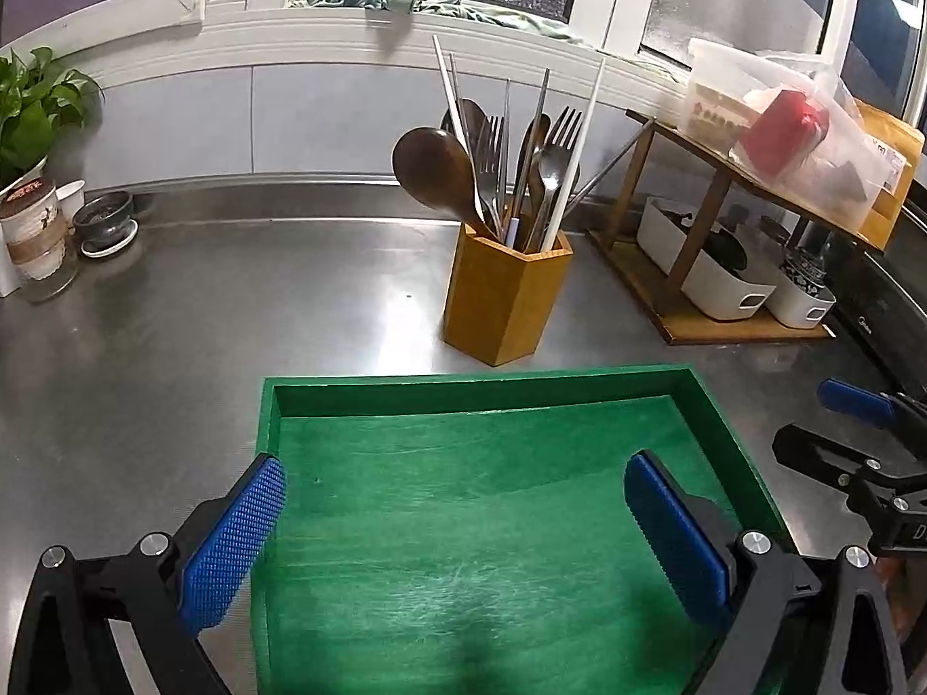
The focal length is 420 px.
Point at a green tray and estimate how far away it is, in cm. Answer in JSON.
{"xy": [478, 394], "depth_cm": 27.0}
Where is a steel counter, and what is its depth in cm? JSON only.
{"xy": [152, 363], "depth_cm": 26.8}
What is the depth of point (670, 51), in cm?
44.0
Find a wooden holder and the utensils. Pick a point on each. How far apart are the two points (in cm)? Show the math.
Wooden holder: at (505, 299), depth ≈ 29.4 cm
Utensils: at (490, 169), depth ≈ 30.4 cm
Gap in the image plane ≈ 10.3 cm
Depth gap = 30.4 - 29.4 = 1.0 cm
Straight-line distance = √(gap in the image plane² + depth gap²) = √(10.3² + 1.0²) = 10.3 cm
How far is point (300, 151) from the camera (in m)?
0.427
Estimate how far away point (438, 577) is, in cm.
19.4
